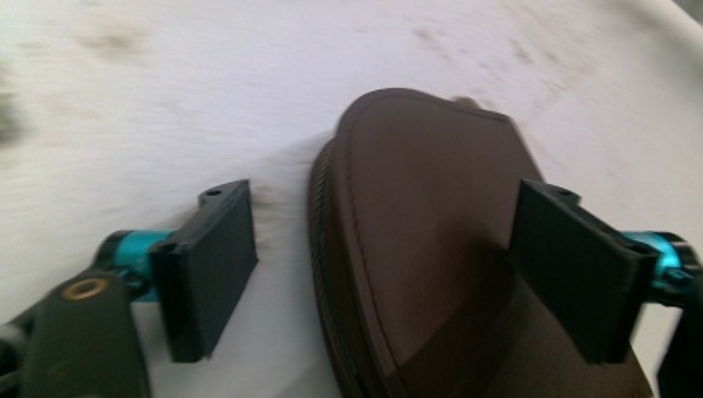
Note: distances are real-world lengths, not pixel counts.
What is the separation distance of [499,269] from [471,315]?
2.6 cm

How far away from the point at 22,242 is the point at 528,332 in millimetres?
138

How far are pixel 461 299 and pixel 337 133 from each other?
0.063 metres

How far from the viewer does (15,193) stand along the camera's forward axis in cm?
8.9

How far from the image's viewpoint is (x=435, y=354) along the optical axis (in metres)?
0.090

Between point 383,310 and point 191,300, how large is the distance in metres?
0.045

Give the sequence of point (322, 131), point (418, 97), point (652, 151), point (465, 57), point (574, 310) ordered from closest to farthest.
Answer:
point (574, 310) → point (322, 131) → point (418, 97) → point (465, 57) → point (652, 151)

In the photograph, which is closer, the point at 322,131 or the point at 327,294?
the point at 327,294

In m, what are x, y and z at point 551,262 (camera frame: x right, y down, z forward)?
(0.049, 0.016, 0.087)

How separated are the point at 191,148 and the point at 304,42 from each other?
73mm

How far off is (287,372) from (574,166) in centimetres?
17.4

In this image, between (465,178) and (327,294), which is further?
(465,178)

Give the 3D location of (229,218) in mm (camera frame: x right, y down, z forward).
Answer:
(-26, 4, 76)

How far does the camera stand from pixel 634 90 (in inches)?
10.48

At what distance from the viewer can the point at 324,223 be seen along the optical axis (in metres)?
0.098

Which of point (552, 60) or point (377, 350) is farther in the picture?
point (552, 60)

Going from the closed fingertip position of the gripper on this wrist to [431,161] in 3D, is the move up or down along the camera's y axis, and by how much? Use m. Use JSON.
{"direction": "up", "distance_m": 0.021}

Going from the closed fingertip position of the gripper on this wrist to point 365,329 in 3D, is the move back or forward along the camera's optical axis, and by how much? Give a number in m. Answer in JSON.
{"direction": "back", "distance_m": 0.029}

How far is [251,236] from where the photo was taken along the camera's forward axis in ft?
0.298

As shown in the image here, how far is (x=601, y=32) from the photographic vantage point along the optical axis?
30.0 centimetres

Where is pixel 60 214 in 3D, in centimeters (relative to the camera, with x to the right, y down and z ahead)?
(-7.4, 0.4, 9.0)

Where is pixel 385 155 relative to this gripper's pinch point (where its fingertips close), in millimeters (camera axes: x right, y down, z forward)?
(1, -22, 4)

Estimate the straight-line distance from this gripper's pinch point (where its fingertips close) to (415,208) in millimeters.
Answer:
11

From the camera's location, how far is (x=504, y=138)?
17.1 cm

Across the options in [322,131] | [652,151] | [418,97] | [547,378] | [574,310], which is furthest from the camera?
[652,151]

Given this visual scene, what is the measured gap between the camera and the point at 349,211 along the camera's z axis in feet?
0.319

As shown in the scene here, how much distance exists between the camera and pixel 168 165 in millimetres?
107
